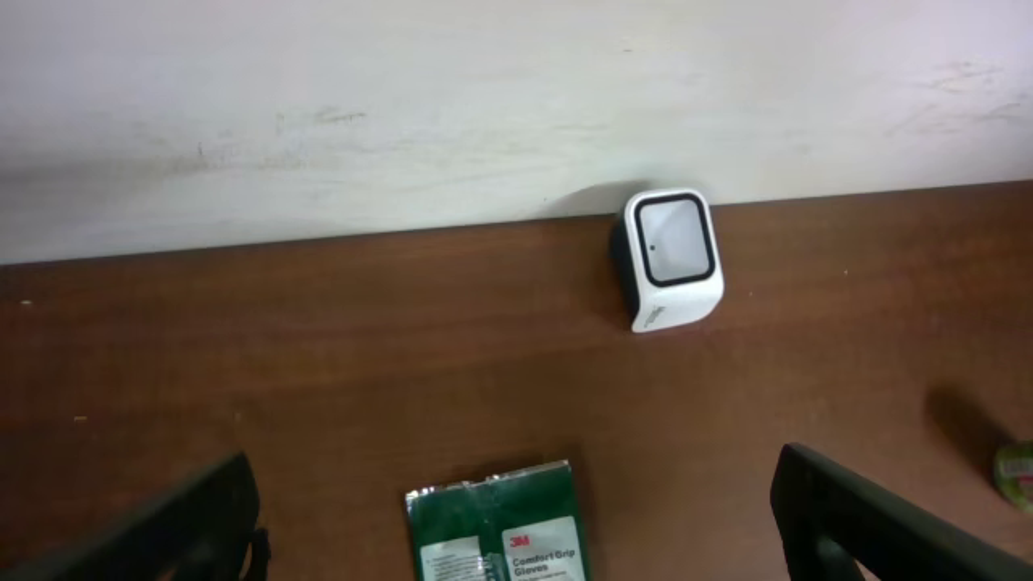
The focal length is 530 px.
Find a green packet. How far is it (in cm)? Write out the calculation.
Pixel: (493, 525)
Edges: (411, 543), (581, 519)
Size in pixels = √((581 - 411)² + (543 - 519)²) = 172 px
True size ≈ 14.3 cm
Distance = focal length × true size / size in pixels = 530 × 14.3 / 172 = 44.1 cm
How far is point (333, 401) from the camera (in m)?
0.476
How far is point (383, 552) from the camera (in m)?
0.432
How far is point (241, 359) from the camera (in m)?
0.480
